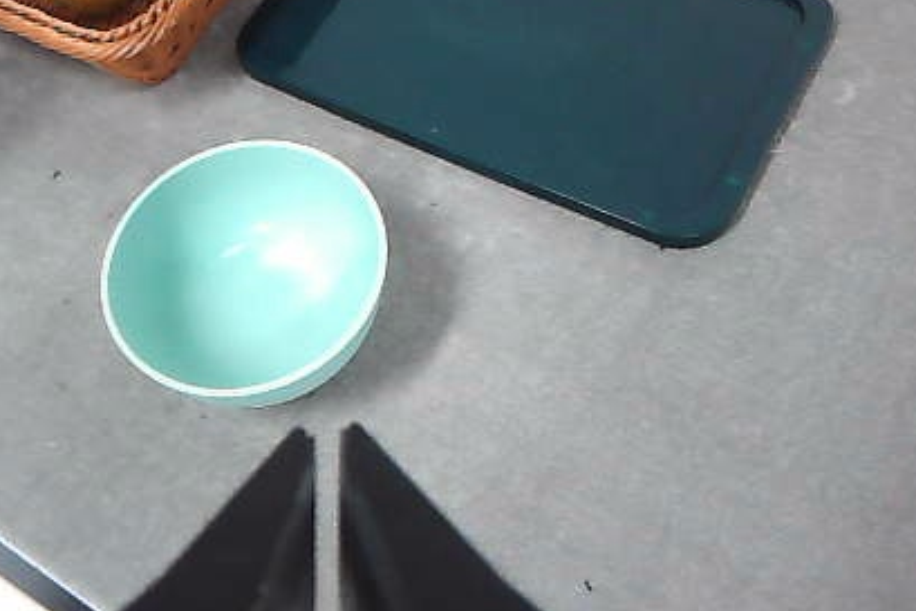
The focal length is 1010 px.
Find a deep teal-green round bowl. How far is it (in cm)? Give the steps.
Position in the image: (245, 267)
Edges: (212, 399), (276, 142)
Size in the image = sqrt((276 - 212)^2 + (399 - 142)^2) = 265 px
True size: about 11.3 cm
Depth = focal length * true size / size in the image = 1010 * 11.3 / 265 = 43.1 cm
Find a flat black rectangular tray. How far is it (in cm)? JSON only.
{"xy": [540, 52], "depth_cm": 50.4}
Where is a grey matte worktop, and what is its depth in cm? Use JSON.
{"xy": [843, 421], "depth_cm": 39.0}
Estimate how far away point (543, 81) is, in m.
0.494
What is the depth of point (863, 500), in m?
0.373
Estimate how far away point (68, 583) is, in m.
0.408
